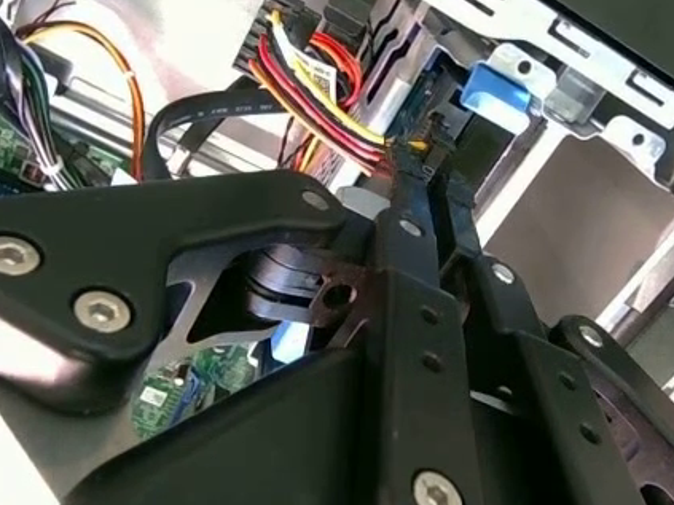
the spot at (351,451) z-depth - 3in.
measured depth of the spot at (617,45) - 5in.
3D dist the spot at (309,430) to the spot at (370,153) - 4in.
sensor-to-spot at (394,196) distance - 5in.
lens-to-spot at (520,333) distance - 4in.
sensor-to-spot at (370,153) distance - 6in.
